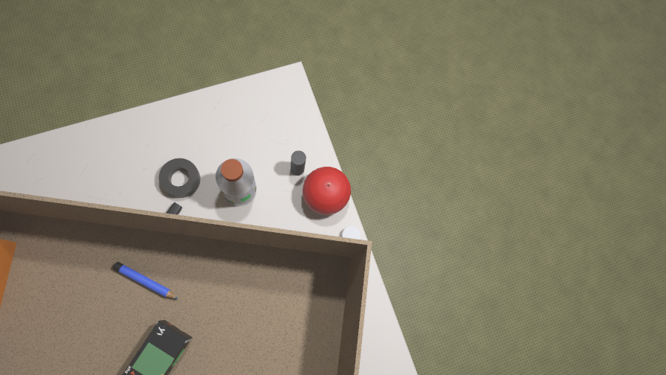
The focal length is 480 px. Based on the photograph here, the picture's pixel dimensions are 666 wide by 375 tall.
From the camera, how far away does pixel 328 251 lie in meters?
0.74

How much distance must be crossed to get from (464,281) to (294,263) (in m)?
0.84

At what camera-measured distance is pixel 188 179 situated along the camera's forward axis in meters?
0.77

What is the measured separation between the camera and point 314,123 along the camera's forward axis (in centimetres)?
83.1

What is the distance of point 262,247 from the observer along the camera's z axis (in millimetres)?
769

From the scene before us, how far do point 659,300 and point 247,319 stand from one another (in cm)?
139.9

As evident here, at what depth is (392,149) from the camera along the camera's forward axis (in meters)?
1.53

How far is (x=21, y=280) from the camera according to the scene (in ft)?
2.37

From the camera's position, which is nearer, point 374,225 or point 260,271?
point 260,271

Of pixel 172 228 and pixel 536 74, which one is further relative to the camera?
pixel 536 74

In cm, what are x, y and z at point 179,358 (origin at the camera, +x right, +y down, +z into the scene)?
(-23.2, 25.7, 71.8)

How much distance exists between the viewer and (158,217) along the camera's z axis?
609mm

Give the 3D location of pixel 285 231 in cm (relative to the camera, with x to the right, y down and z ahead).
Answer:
(-6.1, 5.7, 61.2)

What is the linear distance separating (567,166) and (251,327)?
1.27 metres

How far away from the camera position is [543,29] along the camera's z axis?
1696 mm

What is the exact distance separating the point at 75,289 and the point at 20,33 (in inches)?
45.81

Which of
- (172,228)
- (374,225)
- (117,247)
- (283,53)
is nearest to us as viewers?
(172,228)

